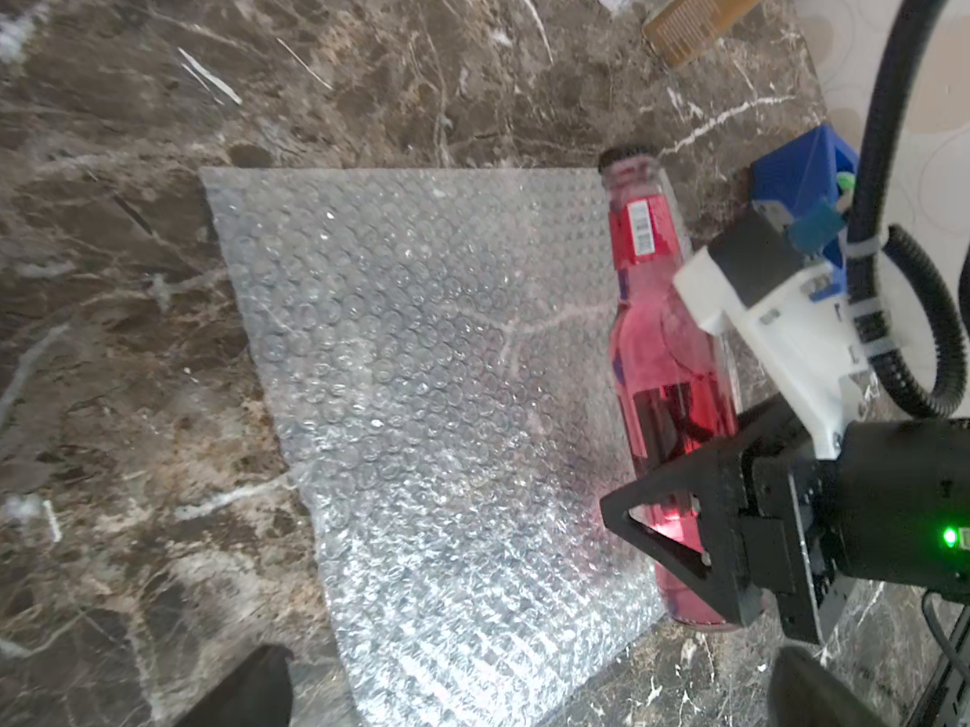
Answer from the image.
Nudging the bottle near <663, 353> sideways with fingers on its left side in the camera's view: toward the gripper or away from the gripper?
away from the gripper
From the camera's view, to which side is the gripper displaced from the bottle near <663, 353>, right or left?
left
